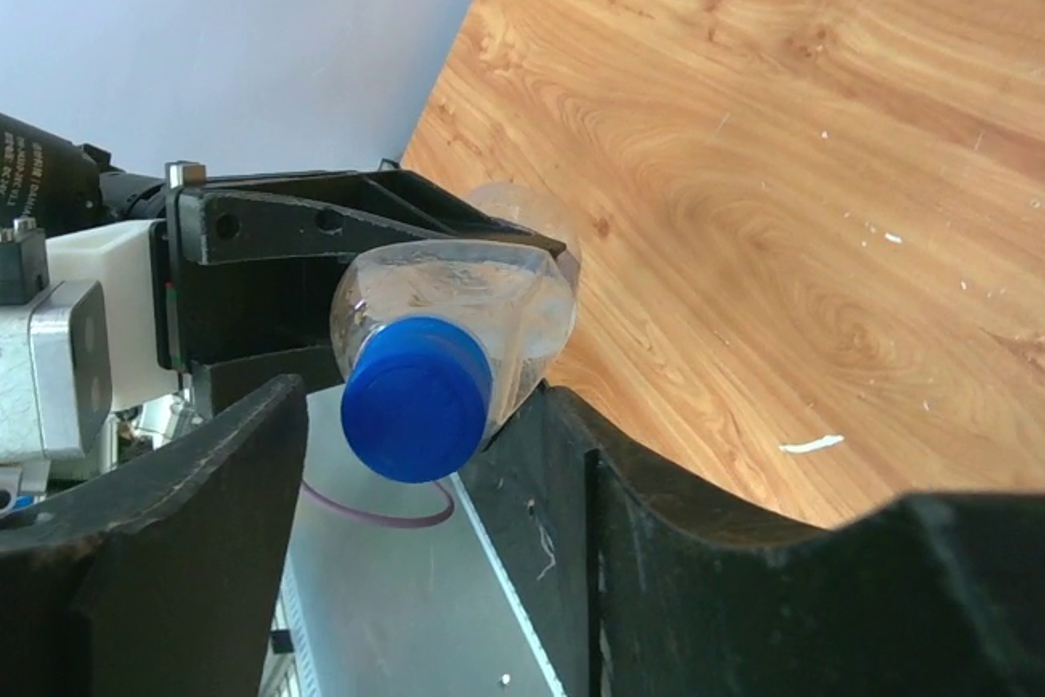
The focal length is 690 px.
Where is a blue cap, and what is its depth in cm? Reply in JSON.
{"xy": [419, 383], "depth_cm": 13.4}
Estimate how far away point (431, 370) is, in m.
0.13
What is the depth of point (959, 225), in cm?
29.9
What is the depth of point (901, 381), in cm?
30.9
